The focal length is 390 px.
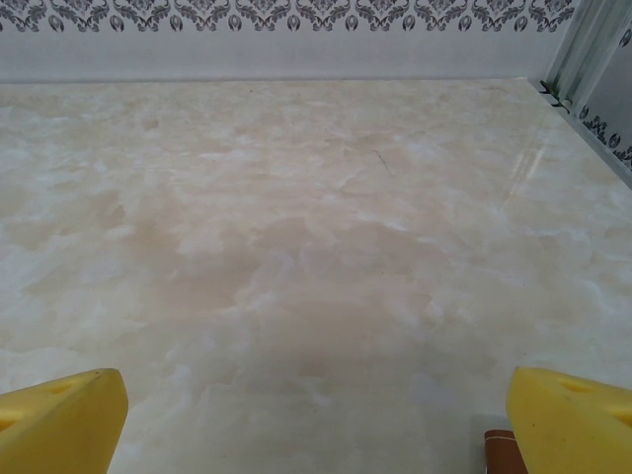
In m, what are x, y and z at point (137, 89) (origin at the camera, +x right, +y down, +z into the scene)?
(-0.176, -0.150, 0.379)

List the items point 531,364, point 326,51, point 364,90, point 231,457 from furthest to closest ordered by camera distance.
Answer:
point 326,51 > point 364,90 > point 531,364 > point 231,457

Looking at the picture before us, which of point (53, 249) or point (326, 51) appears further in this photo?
point (326, 51)

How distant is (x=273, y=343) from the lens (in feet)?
0.64

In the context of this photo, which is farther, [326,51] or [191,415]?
[326,51]

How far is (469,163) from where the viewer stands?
30.3cm

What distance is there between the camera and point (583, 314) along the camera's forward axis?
20.8 cm

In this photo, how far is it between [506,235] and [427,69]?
25.7cm

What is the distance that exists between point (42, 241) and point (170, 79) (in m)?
0.25

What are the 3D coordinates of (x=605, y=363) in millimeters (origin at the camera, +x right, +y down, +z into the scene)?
(142, 60, 189)

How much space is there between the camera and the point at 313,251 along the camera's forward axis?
9.34 inches

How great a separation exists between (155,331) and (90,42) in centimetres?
35.7

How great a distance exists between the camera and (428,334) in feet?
0.65

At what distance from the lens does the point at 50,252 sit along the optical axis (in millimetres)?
233

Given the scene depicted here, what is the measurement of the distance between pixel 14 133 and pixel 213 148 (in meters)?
0.17

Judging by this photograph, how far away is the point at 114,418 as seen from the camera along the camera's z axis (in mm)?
89

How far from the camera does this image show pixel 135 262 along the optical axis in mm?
229

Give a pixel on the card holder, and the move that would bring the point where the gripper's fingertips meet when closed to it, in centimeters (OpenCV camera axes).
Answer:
(501, 452), offset (7.4, 5.0, 6.1)
